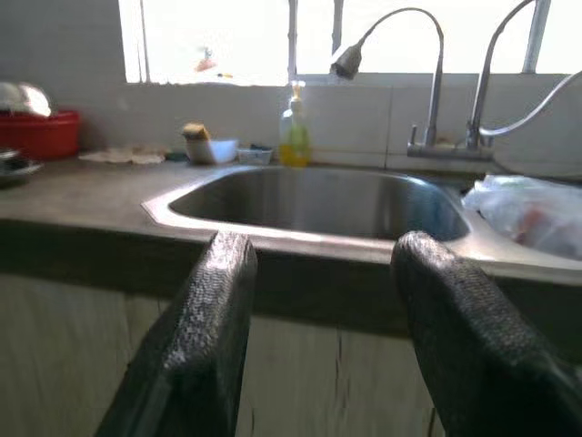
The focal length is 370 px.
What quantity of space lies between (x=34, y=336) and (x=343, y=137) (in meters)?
0.734

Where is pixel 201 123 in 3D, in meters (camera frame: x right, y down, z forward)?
(-0.236, -0.244, 0.998)

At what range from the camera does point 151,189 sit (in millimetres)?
640

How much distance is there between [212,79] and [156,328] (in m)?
1.108

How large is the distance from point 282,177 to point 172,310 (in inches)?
32.85

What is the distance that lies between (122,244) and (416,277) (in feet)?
1.377

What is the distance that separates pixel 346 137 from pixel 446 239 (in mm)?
398

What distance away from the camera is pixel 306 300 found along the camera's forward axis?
1.305 feet

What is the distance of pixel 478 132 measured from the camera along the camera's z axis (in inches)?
28.61

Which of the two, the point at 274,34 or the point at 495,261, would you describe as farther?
the point at 274,34

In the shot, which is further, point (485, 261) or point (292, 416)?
point (292, 416)

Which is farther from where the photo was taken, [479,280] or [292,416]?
[292,416]

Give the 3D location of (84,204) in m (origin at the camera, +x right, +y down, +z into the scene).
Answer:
(-0.302, -0.014, 0.547)

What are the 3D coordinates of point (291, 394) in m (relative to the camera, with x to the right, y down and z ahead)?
(0.003, 0.230, 0.472)

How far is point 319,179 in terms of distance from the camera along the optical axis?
893 mm

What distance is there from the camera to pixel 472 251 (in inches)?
16.21

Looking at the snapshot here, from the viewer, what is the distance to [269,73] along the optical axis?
1030 millimetres

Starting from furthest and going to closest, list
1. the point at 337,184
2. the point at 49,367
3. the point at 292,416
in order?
the point at 337,184
the point at 49,367
the point at 292,416

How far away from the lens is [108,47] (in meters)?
1.010

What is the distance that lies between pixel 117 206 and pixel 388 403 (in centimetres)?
44.7

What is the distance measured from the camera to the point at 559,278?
13.64 inches

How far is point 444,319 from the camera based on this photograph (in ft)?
0.236

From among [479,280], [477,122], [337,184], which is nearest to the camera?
[479,280]
